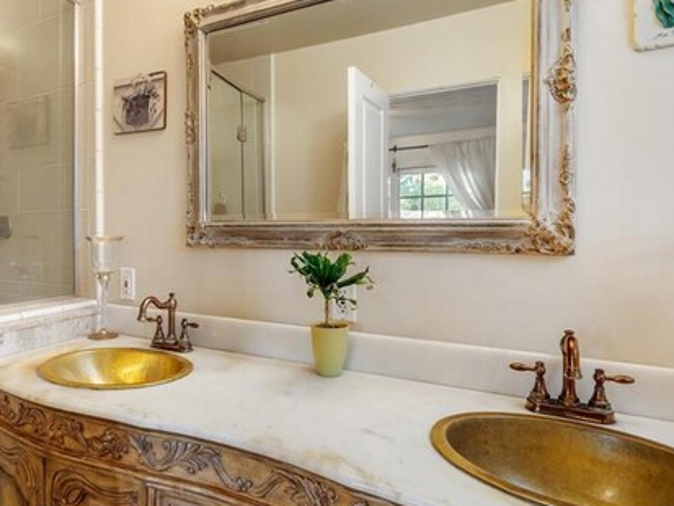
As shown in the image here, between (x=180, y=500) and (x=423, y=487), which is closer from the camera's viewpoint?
(x=423, y=487)

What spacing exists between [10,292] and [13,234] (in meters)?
0.24

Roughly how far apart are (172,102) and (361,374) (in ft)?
3.56

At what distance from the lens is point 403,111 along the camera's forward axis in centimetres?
123

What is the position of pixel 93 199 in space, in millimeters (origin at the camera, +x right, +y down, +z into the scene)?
(-951, -207, 1676)

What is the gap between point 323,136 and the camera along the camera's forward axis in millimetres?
1326

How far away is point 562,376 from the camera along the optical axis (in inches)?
43.7

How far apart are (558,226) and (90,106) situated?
5.38 ft

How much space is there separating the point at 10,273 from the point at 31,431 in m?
0.86

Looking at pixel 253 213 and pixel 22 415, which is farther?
pixel 253 213

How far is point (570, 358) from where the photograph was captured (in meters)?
1.05

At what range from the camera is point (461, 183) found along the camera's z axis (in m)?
1.20

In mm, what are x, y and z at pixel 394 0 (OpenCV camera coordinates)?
(146, -672, 1223)

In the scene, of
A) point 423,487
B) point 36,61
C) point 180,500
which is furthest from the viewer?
point 36,61

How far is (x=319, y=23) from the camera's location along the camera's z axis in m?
1.31

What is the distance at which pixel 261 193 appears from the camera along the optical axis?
1415 millimetres

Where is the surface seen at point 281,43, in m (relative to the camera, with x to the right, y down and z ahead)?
(-0.17, -0.64, 1.36)

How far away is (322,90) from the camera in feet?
4.34

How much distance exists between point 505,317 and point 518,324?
0.03 m

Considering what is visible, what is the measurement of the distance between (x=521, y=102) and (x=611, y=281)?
17.2 inches

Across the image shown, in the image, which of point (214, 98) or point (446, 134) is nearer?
point (446, 134)

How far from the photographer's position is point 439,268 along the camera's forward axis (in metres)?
1.23

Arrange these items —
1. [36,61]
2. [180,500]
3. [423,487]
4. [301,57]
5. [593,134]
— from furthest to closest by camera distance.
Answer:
1. [36,61]
2. [301,57]
3. [593,134]
4. [180,500]
5. [423,487]
